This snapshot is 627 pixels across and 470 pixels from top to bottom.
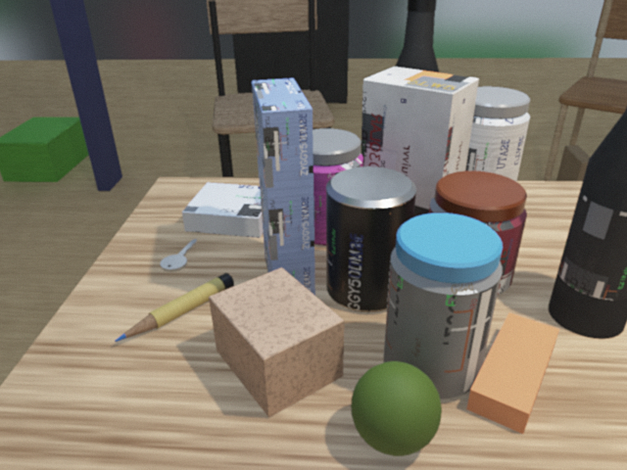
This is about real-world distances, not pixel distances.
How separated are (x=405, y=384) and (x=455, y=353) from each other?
0.169 ft

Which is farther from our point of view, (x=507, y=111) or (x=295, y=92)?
(x=507, y=111)

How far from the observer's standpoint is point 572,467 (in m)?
0.321

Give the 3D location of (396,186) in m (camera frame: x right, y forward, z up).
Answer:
(0.067, 0.417, 0.039)

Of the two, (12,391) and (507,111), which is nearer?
(12,391)

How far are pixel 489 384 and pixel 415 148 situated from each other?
0.813 ft

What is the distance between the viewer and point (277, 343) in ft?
1.115

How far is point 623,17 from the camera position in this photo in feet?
6.986

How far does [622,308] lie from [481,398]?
150 millimetres

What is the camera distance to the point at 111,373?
0.394 m

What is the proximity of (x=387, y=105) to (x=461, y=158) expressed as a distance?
0.325 ft

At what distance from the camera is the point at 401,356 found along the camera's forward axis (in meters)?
0.359

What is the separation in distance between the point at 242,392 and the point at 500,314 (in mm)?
230

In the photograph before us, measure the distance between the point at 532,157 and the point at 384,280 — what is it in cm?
255.2

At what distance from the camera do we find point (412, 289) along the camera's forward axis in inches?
12.82

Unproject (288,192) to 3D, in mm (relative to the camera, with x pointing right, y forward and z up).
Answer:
(-19, 398, 33)

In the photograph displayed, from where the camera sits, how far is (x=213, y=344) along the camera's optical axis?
0.421m

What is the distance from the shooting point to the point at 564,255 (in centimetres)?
41.9

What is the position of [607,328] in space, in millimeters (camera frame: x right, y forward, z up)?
(236, 414, -75)

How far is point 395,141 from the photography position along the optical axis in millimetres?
524
